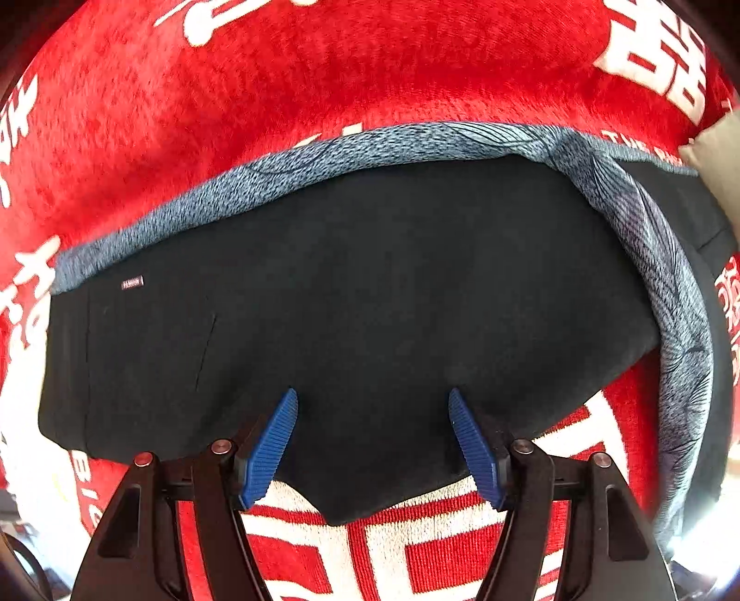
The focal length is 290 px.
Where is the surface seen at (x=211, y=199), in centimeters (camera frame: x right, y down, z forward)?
(-10.7, -7.9, 16.1)

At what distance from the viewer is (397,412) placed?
123 mm

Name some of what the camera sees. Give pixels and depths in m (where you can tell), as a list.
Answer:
- pants (347, 301): 0.142 m
- red cloth (324, 93)

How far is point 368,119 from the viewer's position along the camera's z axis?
0.196 metres

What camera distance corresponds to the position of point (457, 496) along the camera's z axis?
0.109 meters

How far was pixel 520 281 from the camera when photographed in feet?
0.416

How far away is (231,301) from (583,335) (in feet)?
0.642

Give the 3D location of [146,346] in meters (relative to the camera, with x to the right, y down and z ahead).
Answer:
(-0.166, 0.025, 0.164)

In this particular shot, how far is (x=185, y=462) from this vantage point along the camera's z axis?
0.228 ft

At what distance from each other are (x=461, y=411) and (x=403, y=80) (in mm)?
250

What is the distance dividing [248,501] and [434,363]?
0.311 ft

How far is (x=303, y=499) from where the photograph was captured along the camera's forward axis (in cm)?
12.2

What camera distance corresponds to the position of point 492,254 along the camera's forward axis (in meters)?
0.133

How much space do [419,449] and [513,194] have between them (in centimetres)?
14.5

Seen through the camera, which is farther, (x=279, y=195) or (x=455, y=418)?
(x=279, y=195)

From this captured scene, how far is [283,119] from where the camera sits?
0.641ft
